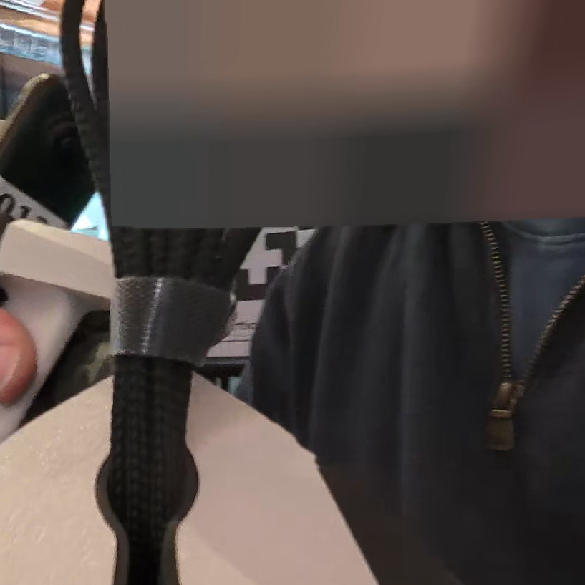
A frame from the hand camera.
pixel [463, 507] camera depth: 0.266 m.
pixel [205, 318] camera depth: 0.093 m.
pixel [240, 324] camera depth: 0.743 m.
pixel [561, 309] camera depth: 0.272 m.
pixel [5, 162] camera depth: 0.227 m.
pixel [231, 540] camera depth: 0.075 m.
